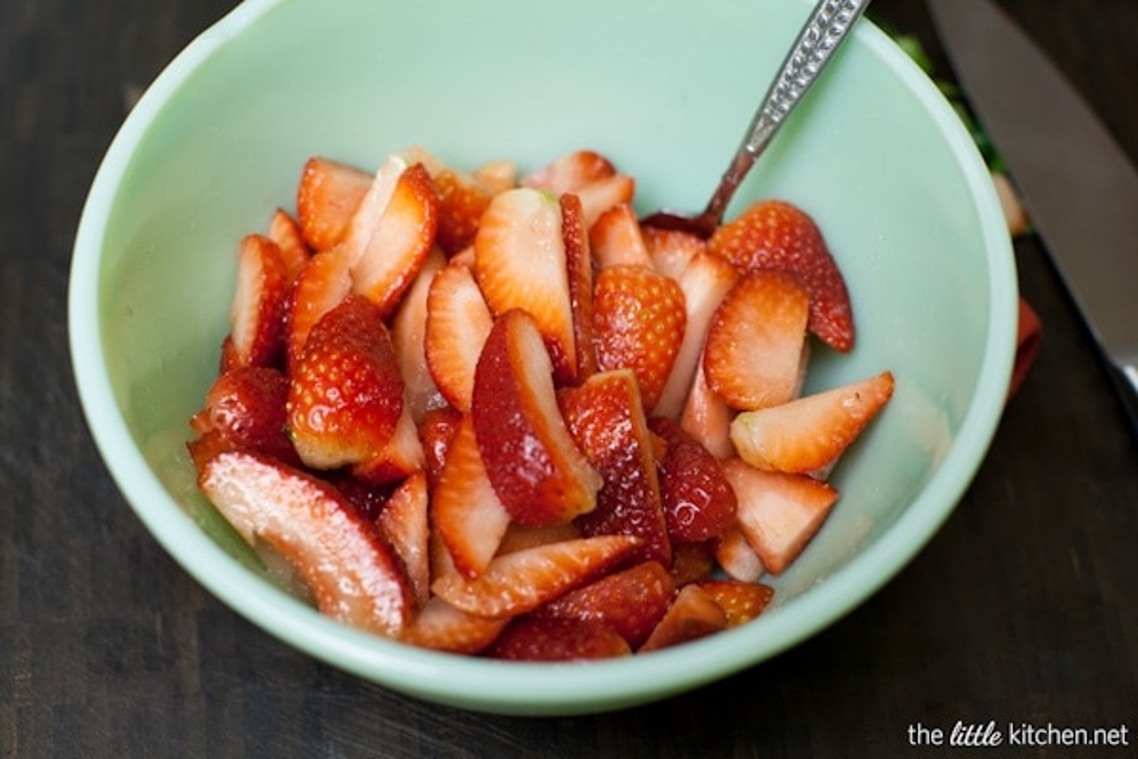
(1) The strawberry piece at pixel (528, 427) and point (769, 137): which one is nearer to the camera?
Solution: The strawberry piece at pixel (528, 427).
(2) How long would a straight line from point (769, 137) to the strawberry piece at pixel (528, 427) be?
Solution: 93 millimetres.
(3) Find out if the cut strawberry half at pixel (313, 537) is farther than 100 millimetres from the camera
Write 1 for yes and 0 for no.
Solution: 1
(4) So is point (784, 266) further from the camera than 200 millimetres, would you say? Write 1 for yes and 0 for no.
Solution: 1
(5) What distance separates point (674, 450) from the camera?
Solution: 350 millimetres.
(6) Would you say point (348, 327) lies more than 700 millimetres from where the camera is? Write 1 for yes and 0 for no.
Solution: 0
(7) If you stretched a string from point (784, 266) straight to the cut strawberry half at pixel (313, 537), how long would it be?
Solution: 113 millimetres.
